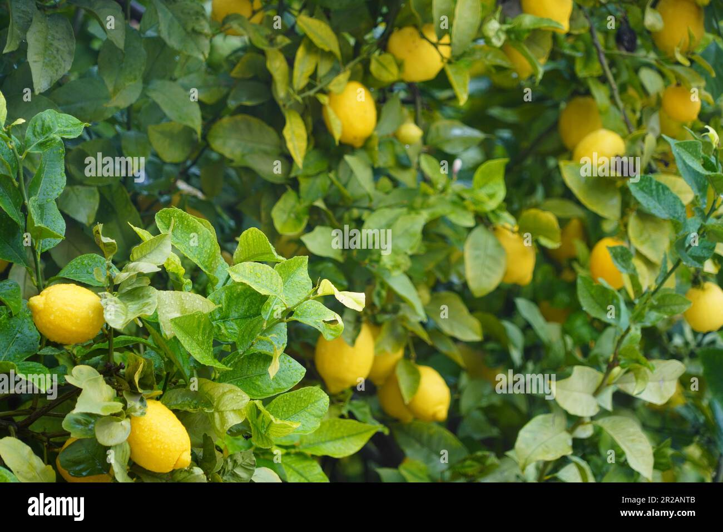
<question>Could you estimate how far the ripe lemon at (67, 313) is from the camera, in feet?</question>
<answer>The camera is 3.5 ft from the ripe lemon at (67, 313).</answer>
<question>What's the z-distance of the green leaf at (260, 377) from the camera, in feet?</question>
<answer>Estimated at 3.7 ft.</answer>
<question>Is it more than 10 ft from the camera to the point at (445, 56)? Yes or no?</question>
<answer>no</answer>
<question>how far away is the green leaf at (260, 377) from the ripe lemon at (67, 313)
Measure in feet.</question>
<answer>Close to 0.6 ft.</answer>
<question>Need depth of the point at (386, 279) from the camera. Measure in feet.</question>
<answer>I'd say 5.0 ft.</answer>
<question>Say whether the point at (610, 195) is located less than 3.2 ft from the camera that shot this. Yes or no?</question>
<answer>no</answer>
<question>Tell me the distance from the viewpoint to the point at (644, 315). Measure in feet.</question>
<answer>Approximately 4.9 ft.</answer>
